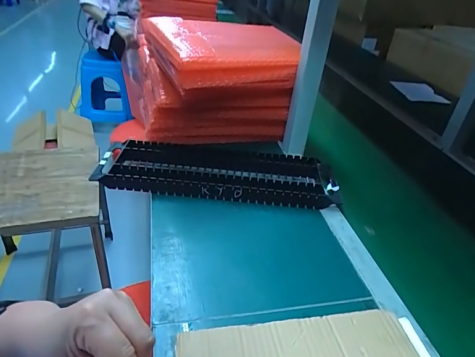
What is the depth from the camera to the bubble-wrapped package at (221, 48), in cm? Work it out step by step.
Edge pixels: (146, 39), (300, 54)
Real size across the line of sight: about 33.9 cm
Size in pixels = sqrt((300 - 146)^2 + (54 - 39)^2) = 155 px
Focal length: about 350 px
Distance from the camera = focal length * real size / size in pixels = 350 * 33.9 / 155 = 76.5 cm
